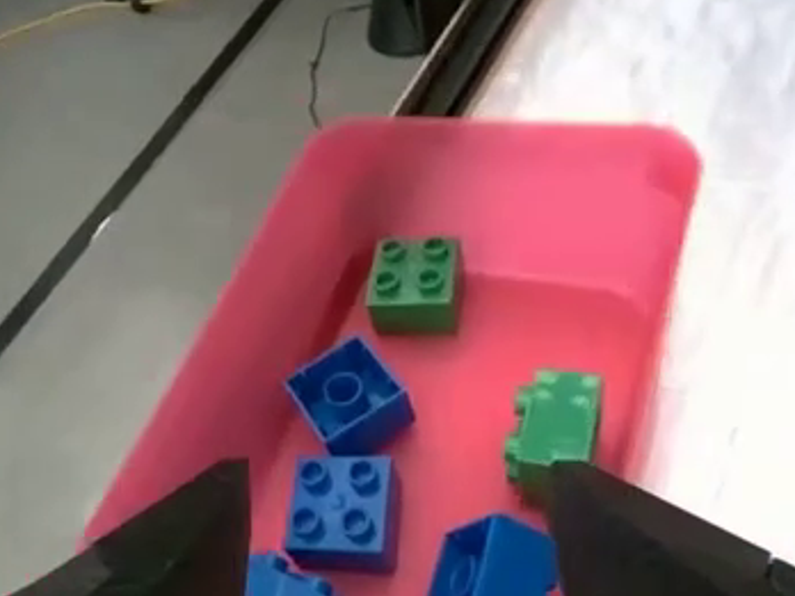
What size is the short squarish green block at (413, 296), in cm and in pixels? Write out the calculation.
Actual span ~ 3.5 cm
Edges: (413, 240), (413, 332)
Span in pixels = 332 - 240 = 92 px
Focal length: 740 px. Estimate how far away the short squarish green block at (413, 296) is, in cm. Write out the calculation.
Depth = focal length * actual span / span in pixels = 740 * 3.5 / 92 = 28.2 cm
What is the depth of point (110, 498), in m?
0.200
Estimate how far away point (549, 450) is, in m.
0.209
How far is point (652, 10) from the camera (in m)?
0.357
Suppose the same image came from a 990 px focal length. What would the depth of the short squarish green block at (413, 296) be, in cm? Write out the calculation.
Depth = focal length * actual span / span in pixels = 990 * 3.5 / 92 = 37.7 cm
